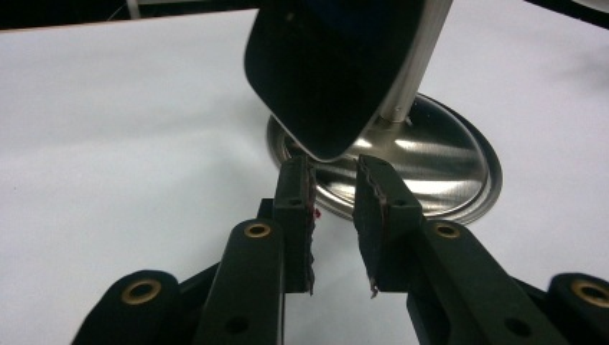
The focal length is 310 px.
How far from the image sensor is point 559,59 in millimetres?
353

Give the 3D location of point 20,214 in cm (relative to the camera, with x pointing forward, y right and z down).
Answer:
(14.1, -12.9, 1.9)

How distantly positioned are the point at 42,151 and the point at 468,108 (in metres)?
0.292

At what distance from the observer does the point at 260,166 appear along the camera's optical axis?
18.0 cm

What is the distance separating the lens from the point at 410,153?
0.188 metres

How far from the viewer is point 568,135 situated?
238 millimetres

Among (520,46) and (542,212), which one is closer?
(542,212)

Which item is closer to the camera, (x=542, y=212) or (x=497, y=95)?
(x=542, y=212)

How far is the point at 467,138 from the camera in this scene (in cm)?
20.8

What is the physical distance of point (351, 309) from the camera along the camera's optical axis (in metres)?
0.126

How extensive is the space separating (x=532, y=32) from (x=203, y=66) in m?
0.433

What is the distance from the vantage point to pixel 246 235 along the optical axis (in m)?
0.069

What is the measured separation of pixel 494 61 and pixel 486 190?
0.221 meters

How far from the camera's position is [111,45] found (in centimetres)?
26.4

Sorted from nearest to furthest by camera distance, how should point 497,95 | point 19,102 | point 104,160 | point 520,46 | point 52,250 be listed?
point 52,250 < point 104,160 < point 19,102 < point 497,95 < point 520,46

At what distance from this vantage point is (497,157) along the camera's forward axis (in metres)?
0.204

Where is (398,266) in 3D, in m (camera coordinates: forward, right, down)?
(0.076, 0.023, 0.023)

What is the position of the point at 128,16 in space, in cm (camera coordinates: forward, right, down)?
(150.1, -85.4, -75.9)

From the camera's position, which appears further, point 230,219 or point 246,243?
point 230,219

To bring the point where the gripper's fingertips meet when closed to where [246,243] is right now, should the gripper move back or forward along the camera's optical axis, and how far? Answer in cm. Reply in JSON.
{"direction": "back", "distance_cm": 4.1}

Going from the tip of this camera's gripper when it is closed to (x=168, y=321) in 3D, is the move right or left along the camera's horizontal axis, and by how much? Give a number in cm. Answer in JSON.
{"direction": "left", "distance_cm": 2.7}

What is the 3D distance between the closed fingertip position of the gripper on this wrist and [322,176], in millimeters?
64

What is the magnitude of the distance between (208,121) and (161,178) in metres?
0.056

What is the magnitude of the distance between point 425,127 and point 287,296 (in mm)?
139

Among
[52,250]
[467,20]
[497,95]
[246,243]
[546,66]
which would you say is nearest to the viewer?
[246,243]

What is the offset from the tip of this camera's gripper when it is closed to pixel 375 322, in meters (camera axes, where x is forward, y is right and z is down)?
(0.015, 0.023, 0.064)

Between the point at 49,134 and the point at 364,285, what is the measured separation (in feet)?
0.634
